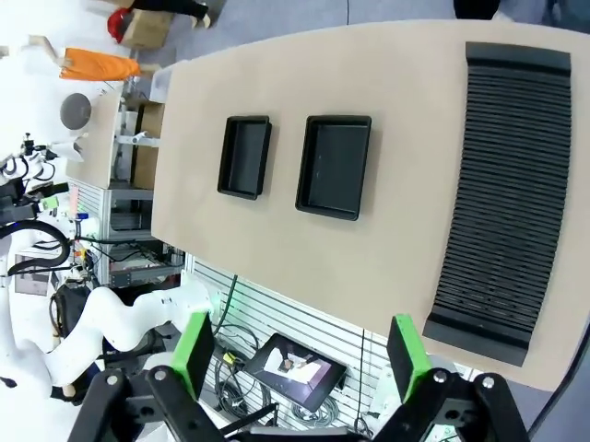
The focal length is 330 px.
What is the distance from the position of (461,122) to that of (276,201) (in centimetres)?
41.9

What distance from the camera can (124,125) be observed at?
2.296 meters

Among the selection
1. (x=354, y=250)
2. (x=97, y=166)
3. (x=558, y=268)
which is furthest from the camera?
(x=97, y=166)

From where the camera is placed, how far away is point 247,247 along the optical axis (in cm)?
78.6

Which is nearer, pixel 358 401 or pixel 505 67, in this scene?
pixel 505 67

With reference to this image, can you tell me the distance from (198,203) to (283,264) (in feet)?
1.117

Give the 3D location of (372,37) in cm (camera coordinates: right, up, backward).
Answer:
(15.4, 37.9, -55.9)

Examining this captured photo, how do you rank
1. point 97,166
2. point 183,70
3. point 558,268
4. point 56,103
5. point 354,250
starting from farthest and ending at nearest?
point 56,103
point 97,166
point 183,70
point 354,250
point 558,268

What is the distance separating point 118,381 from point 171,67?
2.780 metres

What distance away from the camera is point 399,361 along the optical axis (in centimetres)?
13.0

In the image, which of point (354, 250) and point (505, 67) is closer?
point (505, 67)

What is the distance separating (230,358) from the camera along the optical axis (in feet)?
3.308

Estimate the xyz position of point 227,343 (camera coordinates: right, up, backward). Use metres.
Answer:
(-0.229, -0.385, -1.063)

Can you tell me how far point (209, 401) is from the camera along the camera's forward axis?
1.150 m

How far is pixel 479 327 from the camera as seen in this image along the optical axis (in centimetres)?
45.0

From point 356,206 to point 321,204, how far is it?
95mm

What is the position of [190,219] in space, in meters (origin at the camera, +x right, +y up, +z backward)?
(-0.302, 0.030, -0.927)

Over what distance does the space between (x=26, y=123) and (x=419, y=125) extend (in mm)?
3443

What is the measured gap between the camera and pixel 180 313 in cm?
101.6

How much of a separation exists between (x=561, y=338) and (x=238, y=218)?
0.733 m

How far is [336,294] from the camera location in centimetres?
64.1

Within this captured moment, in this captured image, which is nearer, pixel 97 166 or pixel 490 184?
pixel 490 184

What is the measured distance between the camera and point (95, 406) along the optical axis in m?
0.081
